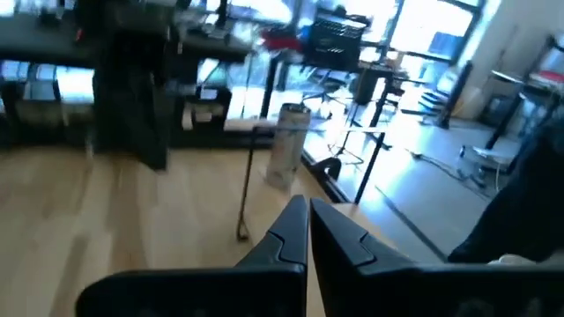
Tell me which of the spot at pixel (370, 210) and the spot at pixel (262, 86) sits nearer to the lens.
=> It's the spot at pixel (370, 210).
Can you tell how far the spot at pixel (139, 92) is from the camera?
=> Its depth is about 0.27 metres.
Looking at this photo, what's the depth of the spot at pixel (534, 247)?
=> 1.24 metres, roughly.
